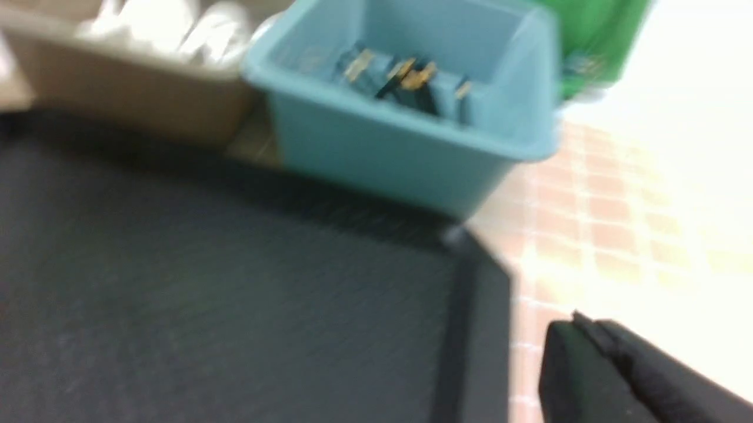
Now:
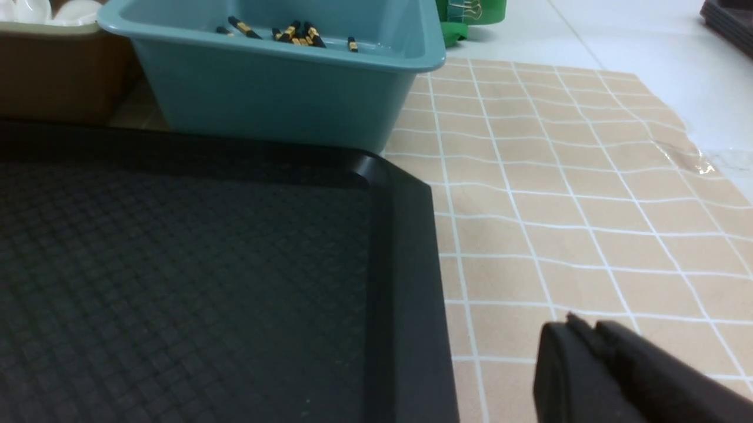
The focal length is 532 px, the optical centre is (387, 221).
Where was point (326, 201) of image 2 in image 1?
[411, 264]
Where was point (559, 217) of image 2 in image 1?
[635, 323]
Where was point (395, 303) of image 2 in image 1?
[463, 401]
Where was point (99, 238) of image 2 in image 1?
[209, 270]
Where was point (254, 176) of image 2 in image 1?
[349, 226]
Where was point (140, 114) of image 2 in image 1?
[257, 143]
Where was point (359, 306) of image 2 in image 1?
[427, 386]
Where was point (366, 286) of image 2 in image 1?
[437, 365]
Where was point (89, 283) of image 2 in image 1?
[196, 314]
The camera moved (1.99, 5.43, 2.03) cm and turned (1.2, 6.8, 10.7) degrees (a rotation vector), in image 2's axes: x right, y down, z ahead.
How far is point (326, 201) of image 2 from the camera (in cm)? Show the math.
In image 1: (411, 264)
Lens distortion: small
Corrected for the turn = (411, 264) rotated by (-1.2, -6.8, -10.7) degrees = (357, 276)
Shift in y = 276 - 201 = 75 px
Pixels from centre = 276 - 221 = 55 px
Depth = (focal length * move down - pixels from centre * move ahead) / shift = (532 * 5.43 - 55 * 2.03) / 75 = (2888.76 - 111.65) / 75 = 2777.11 / 75 = 37.0 cm
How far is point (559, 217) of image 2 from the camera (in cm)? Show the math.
In image 1: (635, 323)
Lens distortion: small
Corrected for the turn = (635, 323) rotated by (-1.2, -6.8, -10.7) degrees = (577, 289)
Shift in y = 289 - 217 = 72 px
Pixels from centre = 289 - 221 = 68 px
Depth = (focal length * move down - pixels from centre * move ahead) / shift = (532 * 5.43 - 68 * 2.03) / 72 = (2888.76 - 138.04) / 72 = 2750.72 / 72 = 38.2 cm
